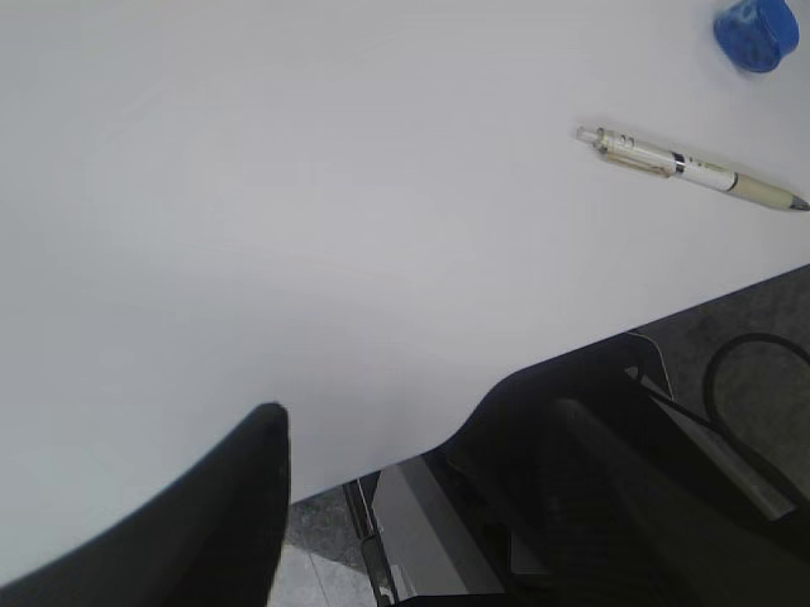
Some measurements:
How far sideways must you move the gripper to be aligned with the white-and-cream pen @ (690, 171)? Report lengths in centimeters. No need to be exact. Just about 16 centimeters right.
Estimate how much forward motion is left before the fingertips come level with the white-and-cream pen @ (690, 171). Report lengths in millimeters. That'd be 251 millimeters.
